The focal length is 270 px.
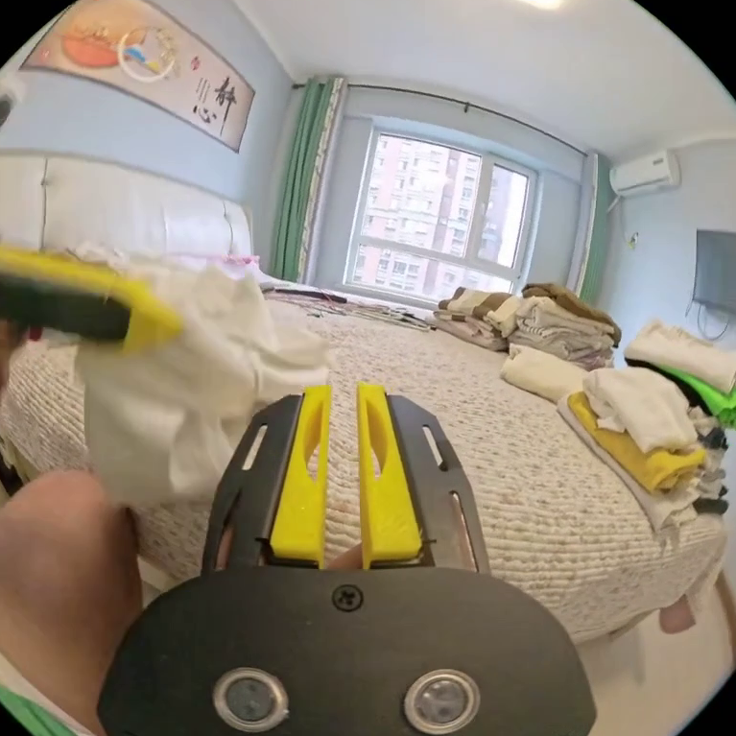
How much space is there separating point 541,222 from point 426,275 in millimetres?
1477

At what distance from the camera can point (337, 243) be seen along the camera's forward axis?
107.03 inches

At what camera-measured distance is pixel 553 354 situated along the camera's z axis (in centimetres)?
84.9

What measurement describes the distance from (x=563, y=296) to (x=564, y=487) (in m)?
0.769

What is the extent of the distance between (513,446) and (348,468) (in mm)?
261

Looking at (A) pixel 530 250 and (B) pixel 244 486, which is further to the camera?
(A) pixel 530 250

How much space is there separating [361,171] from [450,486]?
3184 mm

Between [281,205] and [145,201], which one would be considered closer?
[145,201]

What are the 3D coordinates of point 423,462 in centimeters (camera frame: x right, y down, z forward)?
(1.8, 2.9, 7.9)

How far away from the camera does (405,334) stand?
1016mm

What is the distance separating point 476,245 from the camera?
277.0 cm

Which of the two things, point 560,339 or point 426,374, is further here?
point 560,339

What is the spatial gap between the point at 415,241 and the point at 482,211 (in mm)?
851

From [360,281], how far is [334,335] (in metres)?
2.379

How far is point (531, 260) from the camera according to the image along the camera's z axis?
2.558m

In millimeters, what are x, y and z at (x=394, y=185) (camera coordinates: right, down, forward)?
(321, -1998, 2592)

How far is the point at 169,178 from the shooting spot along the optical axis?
1.106 meters

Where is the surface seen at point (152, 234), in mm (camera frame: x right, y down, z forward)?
(-1081, -715, 1008)

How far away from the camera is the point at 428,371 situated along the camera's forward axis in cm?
61.9

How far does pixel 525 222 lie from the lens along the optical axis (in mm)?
2506

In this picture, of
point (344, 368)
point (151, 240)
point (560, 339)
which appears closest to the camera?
point (344, 368)

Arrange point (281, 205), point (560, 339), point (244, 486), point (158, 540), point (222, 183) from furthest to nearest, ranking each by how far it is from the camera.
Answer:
point (281, 205)
point (222, 183)
point (560, 339)
point (158, 540)
point (244, 486)

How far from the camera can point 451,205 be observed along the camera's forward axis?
2.634 meters
